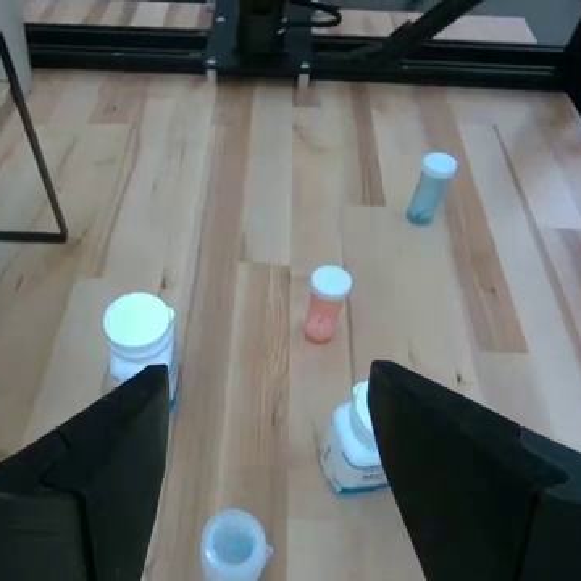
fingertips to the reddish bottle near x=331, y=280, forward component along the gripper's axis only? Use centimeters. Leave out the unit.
23.5
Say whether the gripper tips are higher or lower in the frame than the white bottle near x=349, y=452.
higher
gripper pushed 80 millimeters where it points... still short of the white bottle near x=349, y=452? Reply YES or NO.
YES
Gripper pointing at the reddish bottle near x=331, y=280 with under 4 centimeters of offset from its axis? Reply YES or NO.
NO
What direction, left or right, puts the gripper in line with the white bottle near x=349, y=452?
right
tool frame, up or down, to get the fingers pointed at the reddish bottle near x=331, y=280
down
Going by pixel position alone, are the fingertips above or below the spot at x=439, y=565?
above
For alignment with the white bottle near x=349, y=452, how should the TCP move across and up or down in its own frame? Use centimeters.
5.9 right and 11.9 down
